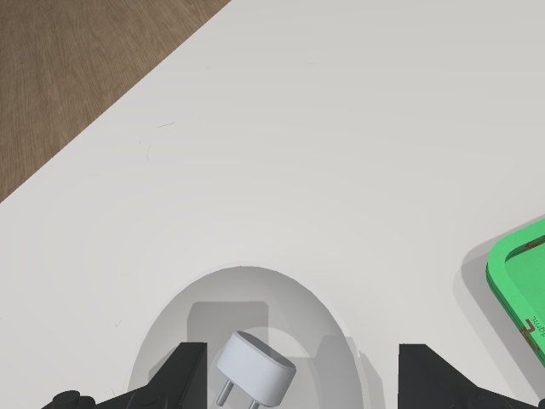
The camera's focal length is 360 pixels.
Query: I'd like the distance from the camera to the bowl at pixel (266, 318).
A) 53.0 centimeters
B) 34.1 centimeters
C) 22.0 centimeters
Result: C
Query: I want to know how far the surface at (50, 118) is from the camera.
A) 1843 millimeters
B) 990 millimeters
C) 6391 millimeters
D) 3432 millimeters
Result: A
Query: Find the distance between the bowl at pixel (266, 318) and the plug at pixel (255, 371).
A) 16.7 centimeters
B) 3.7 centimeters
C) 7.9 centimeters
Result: B
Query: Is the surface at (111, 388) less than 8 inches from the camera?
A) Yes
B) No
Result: B
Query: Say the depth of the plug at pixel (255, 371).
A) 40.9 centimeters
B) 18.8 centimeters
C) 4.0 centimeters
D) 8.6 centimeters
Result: B
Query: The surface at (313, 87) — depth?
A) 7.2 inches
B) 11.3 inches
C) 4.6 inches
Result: B
